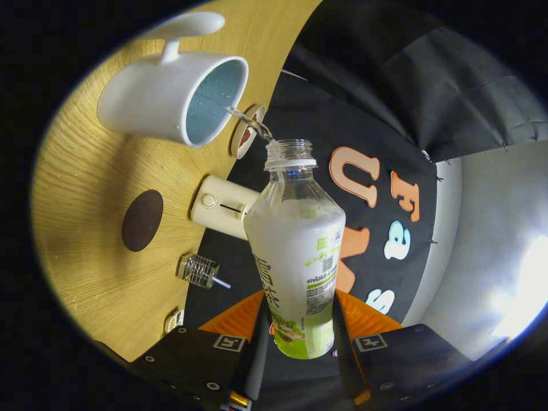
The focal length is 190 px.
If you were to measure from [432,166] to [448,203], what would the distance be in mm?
477

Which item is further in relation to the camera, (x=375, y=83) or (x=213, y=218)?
(x=375, y=83)

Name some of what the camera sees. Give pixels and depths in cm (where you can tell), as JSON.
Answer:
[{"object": "bottle", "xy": [297, 251], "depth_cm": 8.3}, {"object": "cup", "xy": [172, 103]}]

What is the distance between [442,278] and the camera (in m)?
1.11

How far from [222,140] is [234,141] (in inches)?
2.12

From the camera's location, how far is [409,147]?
837mm

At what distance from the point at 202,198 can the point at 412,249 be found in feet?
3.15

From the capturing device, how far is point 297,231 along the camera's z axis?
0.261 feet

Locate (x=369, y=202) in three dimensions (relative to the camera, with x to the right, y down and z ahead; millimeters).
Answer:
(379, -17, 677)

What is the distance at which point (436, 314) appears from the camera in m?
0.97

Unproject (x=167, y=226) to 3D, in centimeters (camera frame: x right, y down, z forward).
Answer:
(-19.2, 4.1, 29.4)

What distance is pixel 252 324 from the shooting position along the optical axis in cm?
8.9

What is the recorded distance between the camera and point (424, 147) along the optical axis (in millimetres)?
860

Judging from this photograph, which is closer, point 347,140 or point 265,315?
point 265,315

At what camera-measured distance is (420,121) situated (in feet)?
2.26

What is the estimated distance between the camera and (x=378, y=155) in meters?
0.74

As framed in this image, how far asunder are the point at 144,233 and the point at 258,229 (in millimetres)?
218

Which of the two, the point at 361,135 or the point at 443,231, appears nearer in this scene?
the point at 361,135
